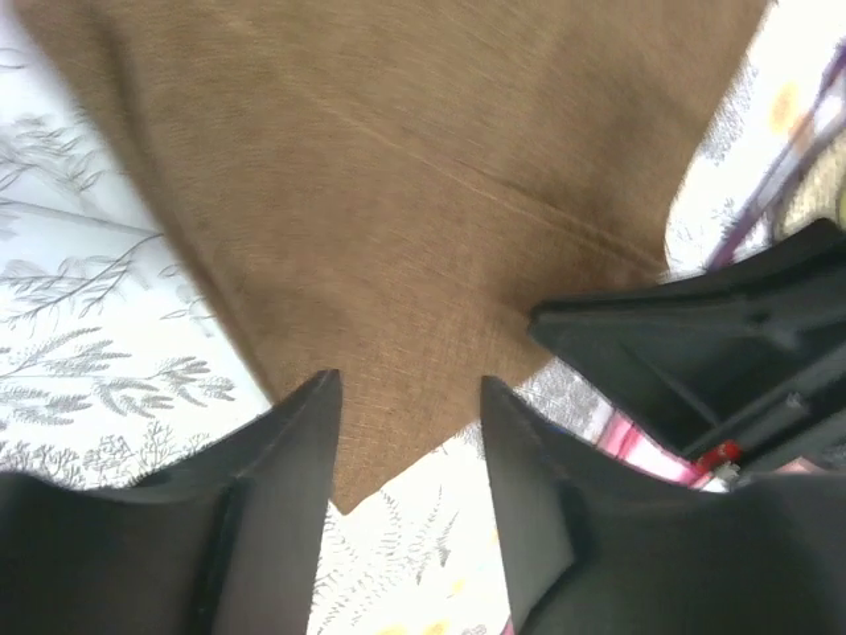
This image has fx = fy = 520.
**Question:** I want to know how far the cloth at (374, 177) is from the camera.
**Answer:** 20.0cm

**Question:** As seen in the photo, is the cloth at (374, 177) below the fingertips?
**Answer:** no

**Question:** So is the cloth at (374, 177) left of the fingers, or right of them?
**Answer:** left

